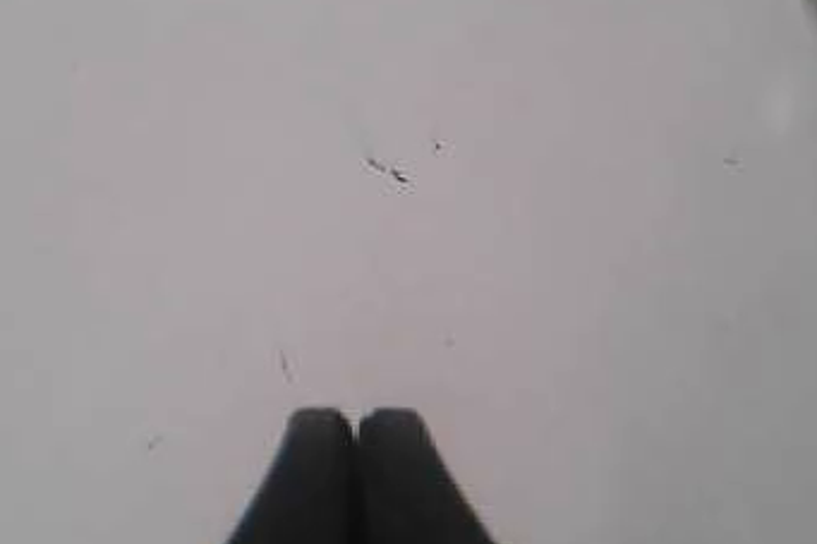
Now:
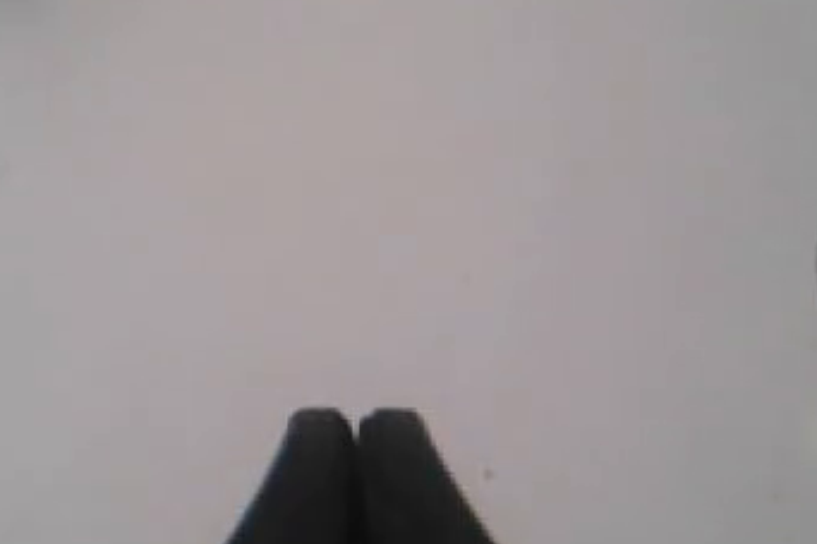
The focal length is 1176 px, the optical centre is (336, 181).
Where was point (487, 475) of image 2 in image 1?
[441, 150]
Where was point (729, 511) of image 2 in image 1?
[686, 178]
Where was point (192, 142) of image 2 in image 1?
out of view
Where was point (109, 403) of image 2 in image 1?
[45, 88]
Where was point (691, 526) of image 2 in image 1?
[646, 192]
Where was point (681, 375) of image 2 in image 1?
[644, 49]
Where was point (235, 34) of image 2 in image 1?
out of view
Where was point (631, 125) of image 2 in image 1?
out of view
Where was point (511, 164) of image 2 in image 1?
out of view
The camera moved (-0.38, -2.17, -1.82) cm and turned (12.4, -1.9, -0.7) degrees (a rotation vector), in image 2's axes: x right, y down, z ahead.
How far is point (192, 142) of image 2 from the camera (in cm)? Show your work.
Same point in image 1: out of view, so can't triangulate
Depth ~ 51.2 cm
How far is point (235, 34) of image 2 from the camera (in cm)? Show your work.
Same point in image 1: out of view, so can't triangulate
Depth ~ 60.8 cm
